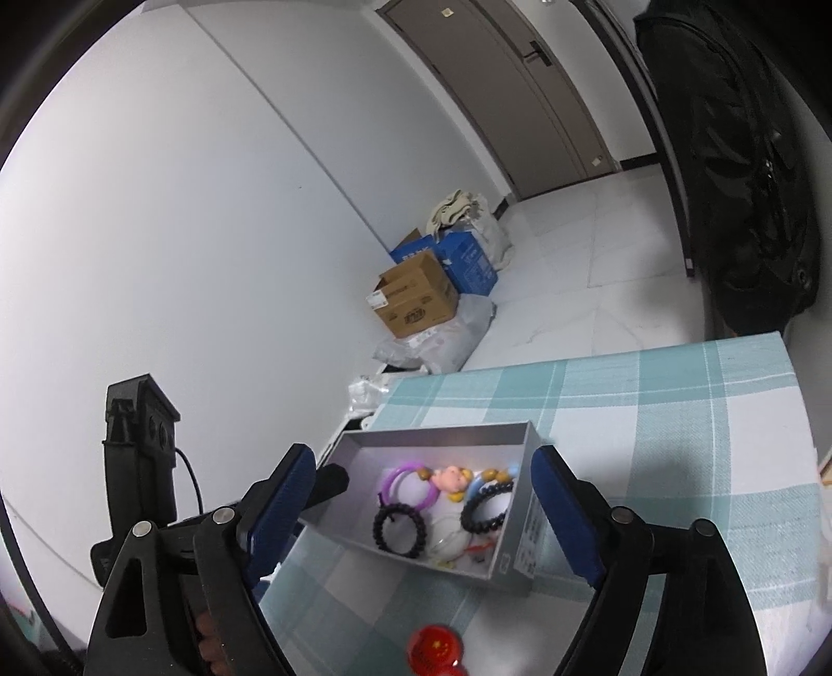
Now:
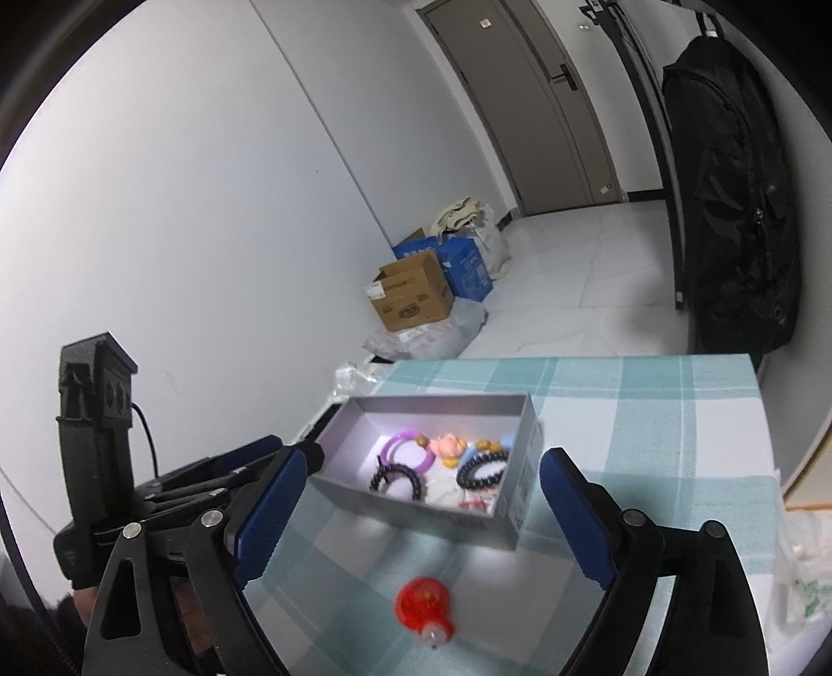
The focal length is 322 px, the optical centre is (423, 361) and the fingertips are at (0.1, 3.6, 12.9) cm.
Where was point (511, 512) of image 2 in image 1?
[519, 559]
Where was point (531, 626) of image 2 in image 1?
[544, 673]
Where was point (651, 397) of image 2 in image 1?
[676, 398]
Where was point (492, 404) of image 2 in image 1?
[492, 434]
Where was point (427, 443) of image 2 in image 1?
[430, 475]
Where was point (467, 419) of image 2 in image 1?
[468, 450]
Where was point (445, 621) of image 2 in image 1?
[457, 669]
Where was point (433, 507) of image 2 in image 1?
[438, 553]
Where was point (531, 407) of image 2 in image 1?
[535, 434]
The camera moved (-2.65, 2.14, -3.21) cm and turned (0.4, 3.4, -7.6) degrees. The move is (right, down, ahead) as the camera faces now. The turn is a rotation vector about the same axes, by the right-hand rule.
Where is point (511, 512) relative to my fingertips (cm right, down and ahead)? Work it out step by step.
Same point in image 1: (519, 559)
Lens distortion: too large to triangulate
Depth by eye ≈ 17.6 cm
Right of the camera ≈ 5.4 cm
Down from the camera ≈ 9.2 cm
Offset = (right, down, depth) − fingertips = (5.4, 9.2, 17.6) − (0.1, 3.6, 12.9) = (5.3, 5.6, 4.7) cm
Between the fingers? no
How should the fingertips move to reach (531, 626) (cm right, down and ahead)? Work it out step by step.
Same point in image 1: (544, 673)
Lens distortion: too large to triangulate
Depth by eye ≈ 13.5 cm
Right of the camera ≈ 6.4 cm
Down from the camera ≈ 15.9 cm
Offset = (right, down, depth) − fingertips = (6.4, 15.9, 13.5) − (0.1, 3.6, 12.9) = (6.3, 12.3, 0.6) cm
Between the fingers? no
